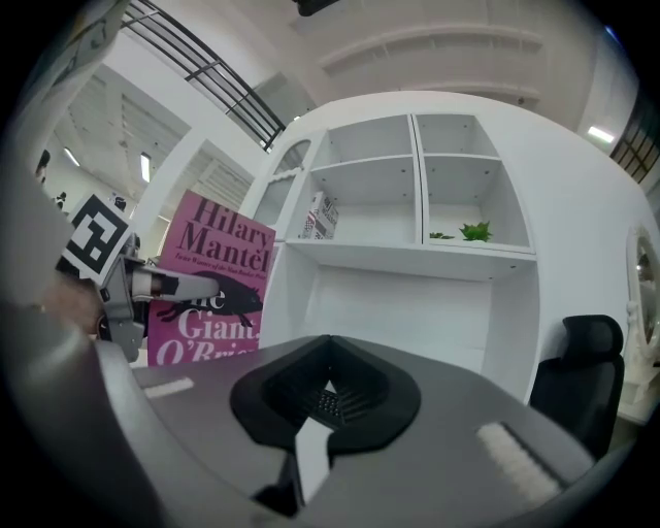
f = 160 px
Input: Under 5.4 inches from the camera, the surface at <223, 245>?
(A) Yes
(B) No
Output: B
Input: Is the surface at <295, 122> more remote from the camera than the surface at <372, 334>?
(A) No
(B) Yes
Output: B
Input: The surface at <347, 222> or the surface at <261, 125>: which one is nearer the camera?
(A) the surface at <261, 125>
(B) the surface at <347, 222>
Output: B
Input: Order the surface at <236, 232> and the surface at <348, 165> by distance to the camera: which is closest?
(A) the surface at <348, 165>
(B) the surface at <236, 232>
Output: B
